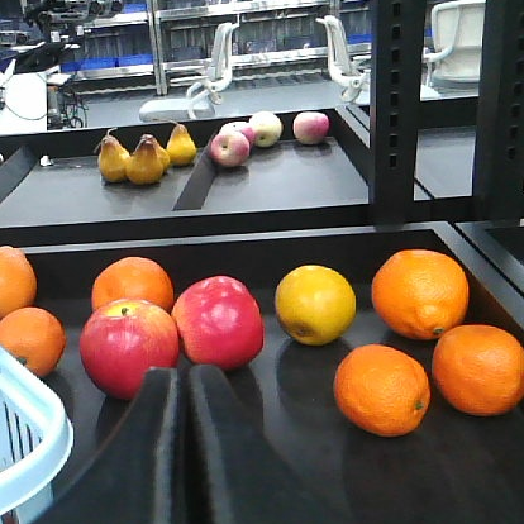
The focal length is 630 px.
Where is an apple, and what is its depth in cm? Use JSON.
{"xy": [128, 337], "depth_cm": 58.0}
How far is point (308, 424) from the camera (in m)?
0.555
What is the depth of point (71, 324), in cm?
77.8
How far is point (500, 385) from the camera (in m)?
0.511
